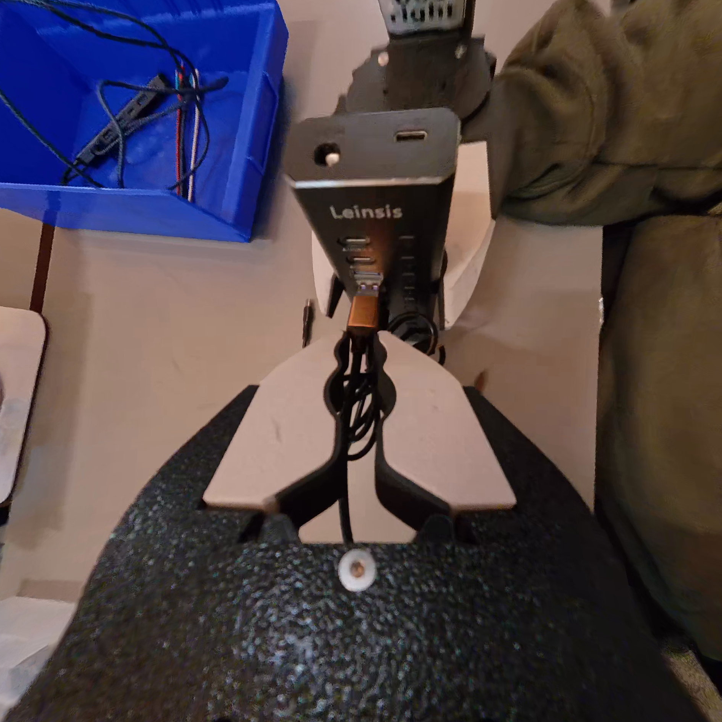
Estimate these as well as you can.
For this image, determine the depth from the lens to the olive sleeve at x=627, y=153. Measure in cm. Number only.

19.5

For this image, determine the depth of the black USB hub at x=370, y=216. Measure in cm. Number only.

9.6

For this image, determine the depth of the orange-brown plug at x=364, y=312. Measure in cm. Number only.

13.2

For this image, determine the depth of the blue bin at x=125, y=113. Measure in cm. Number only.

33.6

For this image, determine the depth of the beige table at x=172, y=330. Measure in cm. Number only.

32.3

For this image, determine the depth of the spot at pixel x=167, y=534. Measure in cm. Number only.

5.7

